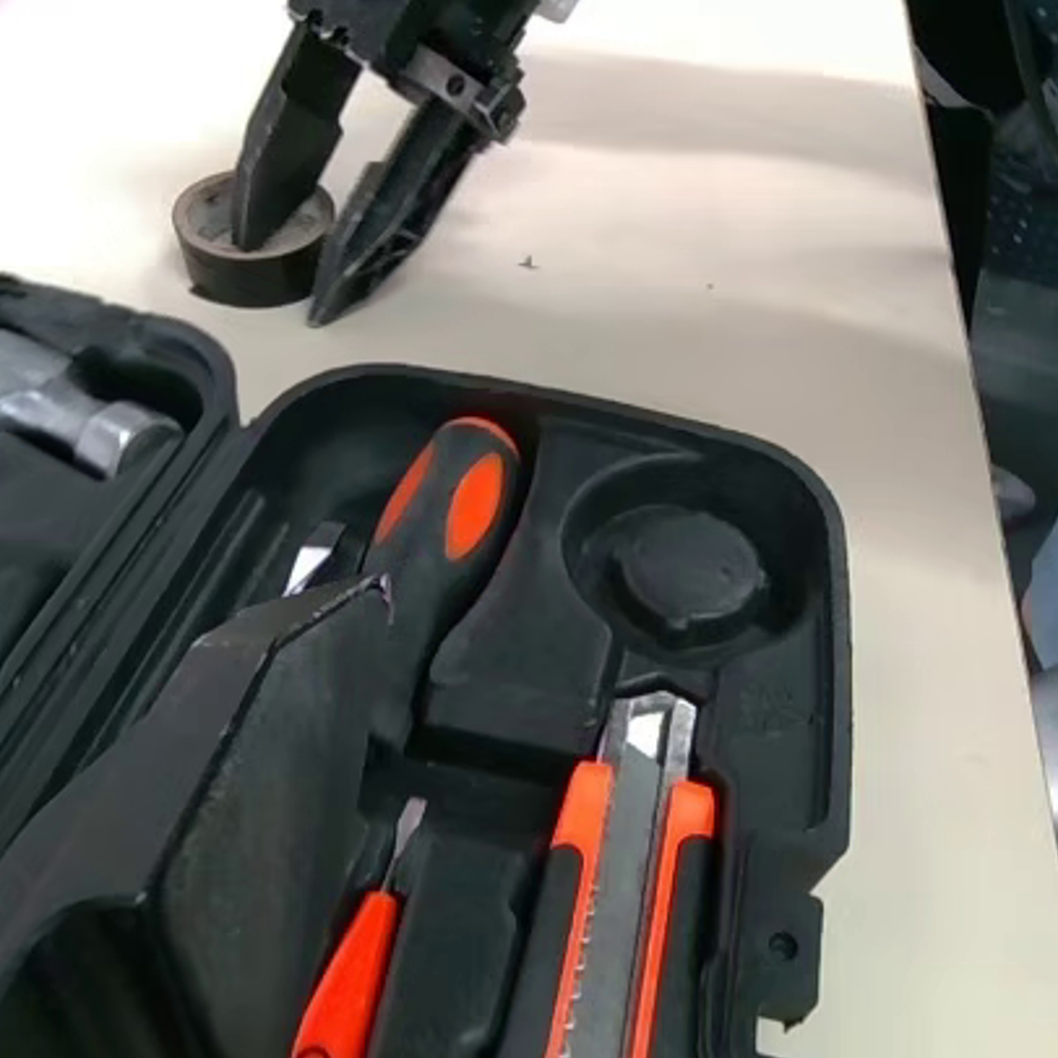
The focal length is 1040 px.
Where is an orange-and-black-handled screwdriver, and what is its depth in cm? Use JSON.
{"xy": [439, 538], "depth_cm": 22.2}
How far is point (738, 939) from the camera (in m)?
0.171
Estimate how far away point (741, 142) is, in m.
0.406
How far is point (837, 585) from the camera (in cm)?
22.1
